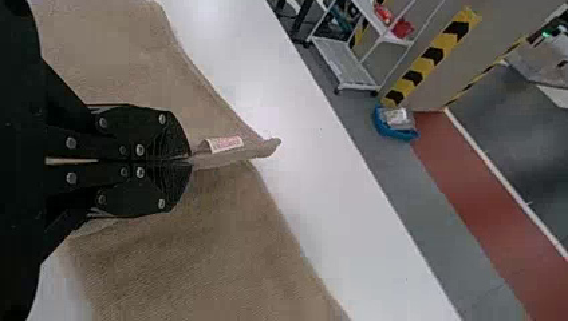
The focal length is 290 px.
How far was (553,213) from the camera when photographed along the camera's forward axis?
241.5 cm

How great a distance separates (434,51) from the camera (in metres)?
1.91

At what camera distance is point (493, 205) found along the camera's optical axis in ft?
6.82

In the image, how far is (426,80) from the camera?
208.8 centimetres

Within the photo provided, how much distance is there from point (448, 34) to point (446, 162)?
901 millimetres

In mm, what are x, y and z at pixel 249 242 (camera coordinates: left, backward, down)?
(35, -262, 75)

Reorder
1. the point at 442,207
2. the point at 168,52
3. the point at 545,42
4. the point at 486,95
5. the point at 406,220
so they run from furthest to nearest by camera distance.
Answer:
the point at 545,42 > the point at 486,95 > the point at 442,207 > the point at 406,220 > the point at 168,52

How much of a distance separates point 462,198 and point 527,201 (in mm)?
853

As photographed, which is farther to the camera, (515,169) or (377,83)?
(515,169)

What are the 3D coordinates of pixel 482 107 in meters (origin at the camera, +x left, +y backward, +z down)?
(-2.203, -3.266, -0.585)

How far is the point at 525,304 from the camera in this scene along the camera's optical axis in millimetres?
1599

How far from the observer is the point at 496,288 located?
1.57m

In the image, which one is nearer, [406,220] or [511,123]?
[406,220]

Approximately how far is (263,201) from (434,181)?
193.4 centimetres

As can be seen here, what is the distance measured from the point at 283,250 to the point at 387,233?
5.84 inches

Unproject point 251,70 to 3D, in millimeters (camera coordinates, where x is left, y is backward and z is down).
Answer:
(55, -433, -133)

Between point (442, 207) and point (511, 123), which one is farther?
point (511, 123)

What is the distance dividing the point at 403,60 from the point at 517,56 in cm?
491.7

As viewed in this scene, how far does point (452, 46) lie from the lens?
1.84 m

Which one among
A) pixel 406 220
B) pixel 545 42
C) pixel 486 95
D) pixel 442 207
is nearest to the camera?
pixel 406 220

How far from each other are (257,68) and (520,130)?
4.00m

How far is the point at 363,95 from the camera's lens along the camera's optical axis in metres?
2.23

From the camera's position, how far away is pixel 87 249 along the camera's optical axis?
208 mm
